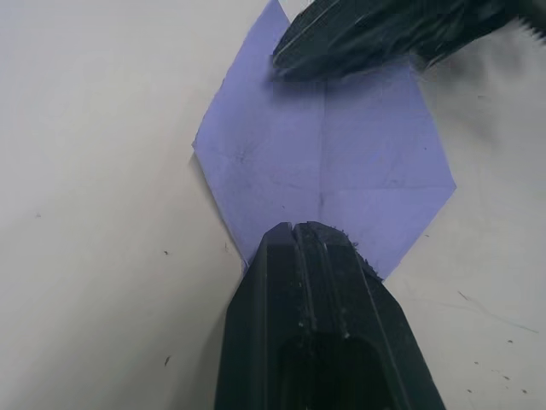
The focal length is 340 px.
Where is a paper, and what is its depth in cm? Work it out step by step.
Position in the image: (344, 154)
Opposite edges: (209, 107), (435, 213)
Size in pixels = √((435 − 209)² + (213 − 107)²) = 250 px
Real size ≈ 8.3 cm
Depth = focal length × real size / size in pixels = 340 × 8.3 / 250 = 11.3 cm
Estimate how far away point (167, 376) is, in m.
0.078
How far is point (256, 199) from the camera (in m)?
0.101
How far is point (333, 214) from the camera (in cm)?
10.3
